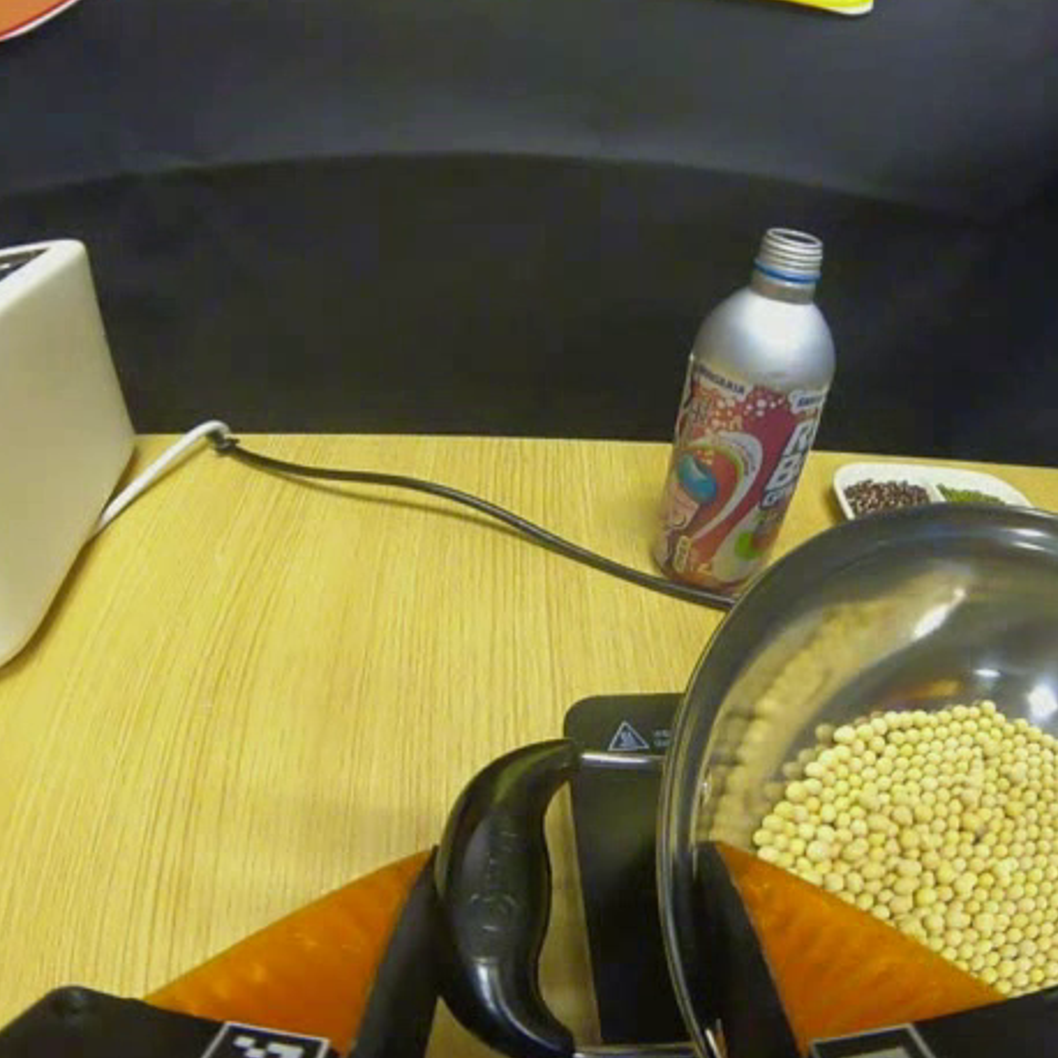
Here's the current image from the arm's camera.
If some code reports x(the black side handle seen at <493, 858>) < x(the small bottle seen at <758, 373>) for this photo, which way across the image, left or right, does its x-axis run?
Right
A hand sweeping in sideways from the right side of the frame would come level with which one first, the small bottle seen at <758, 373> or the black side handle seen at <493, 858>?
The small bottle
